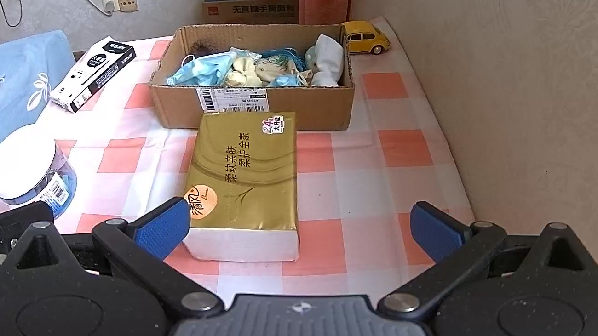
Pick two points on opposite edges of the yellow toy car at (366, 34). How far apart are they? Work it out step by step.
Actual span: about 4.8 cm
Edges: (366, 21), (366, 52)
Apparent span = 52 - 21 = 31 px
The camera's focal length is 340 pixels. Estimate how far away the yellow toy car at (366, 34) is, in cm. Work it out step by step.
Depth = focal length * actual span / apparent span = 340 * 4.8 / 31 = 52.6 cm
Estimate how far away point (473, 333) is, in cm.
4.4
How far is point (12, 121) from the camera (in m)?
0.62
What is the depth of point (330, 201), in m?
0.33
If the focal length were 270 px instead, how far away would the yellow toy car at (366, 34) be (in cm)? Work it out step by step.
Depth = focal length * actual span / apparent span = 270 * 4.8 / 31 = 41.8 cm
